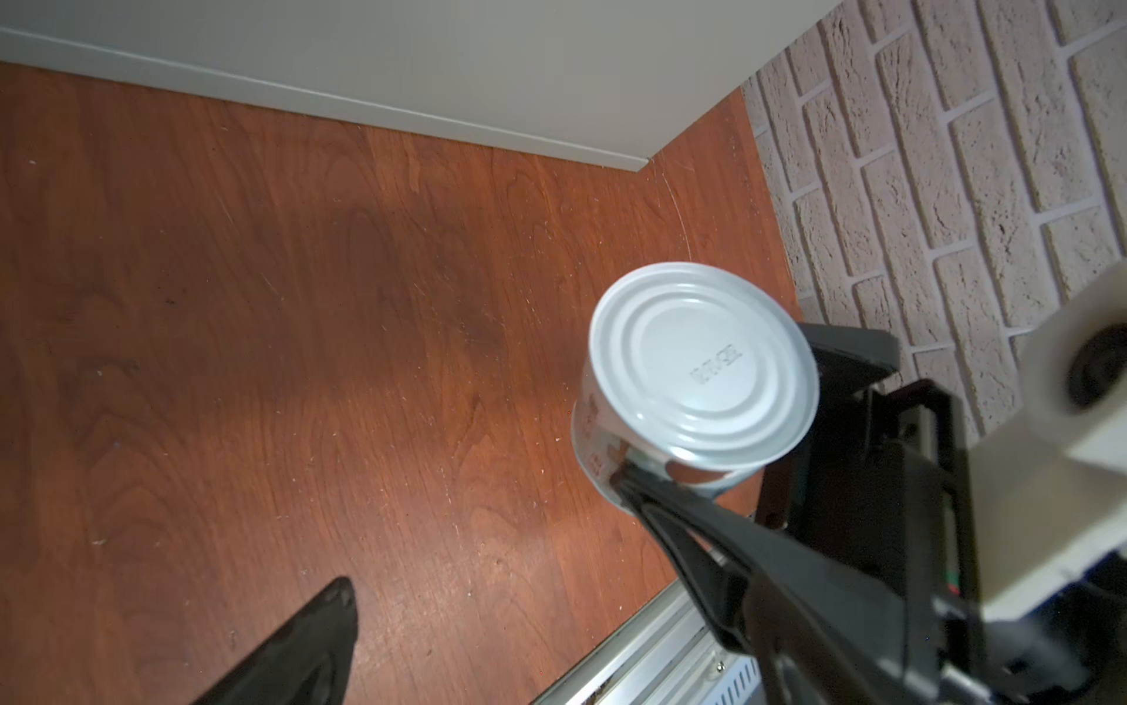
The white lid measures 7.6 cm across.
